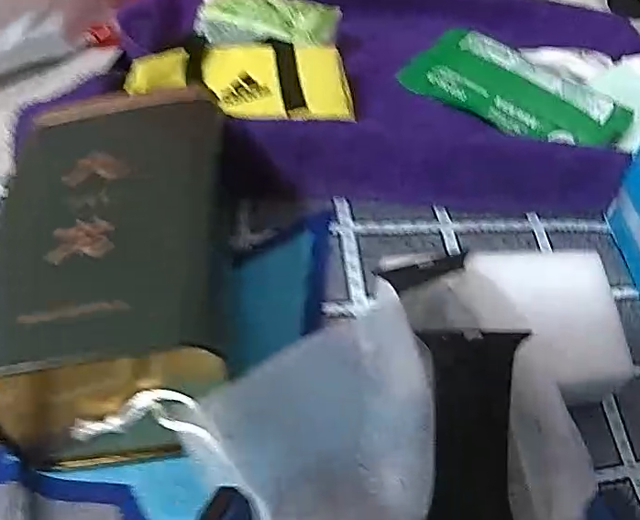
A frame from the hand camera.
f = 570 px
Operator: Find the depth of the spot at pixel (526, 271). (in centimetres)
Robot: 17.8 centimetres.
Operator: What distance is there between the spot at pixel (384, 212) and the spot at pixel (297, 130) in centimetres?
Robot: 5.2 centimetres.
Operator: between the spot at pixel (263, 438) and the spot at pixel (463, 222) which is further from camera
Robot: The spot at pixel (463, 222).
Operator: Of the spot at pixel (503, 41) and the spot at pixel (384, 212), which has the smaller depth?
Robot: The spot at pixel (384, 212).
Operator: What's the straight distance from the spot at pixel (263, 438) over to the spot at pixel (462, 105) in centimetres?
Robot: 22.0 centimetres.
Operator: The spot at pixel (297, 130) — depth in centimetres?
Robot: 22.5 centimetres.
Operator: Could you estimate how far the spot at pixel (462, 105) is from the camera in centimetres?
Robot: 29.3 centimetres.
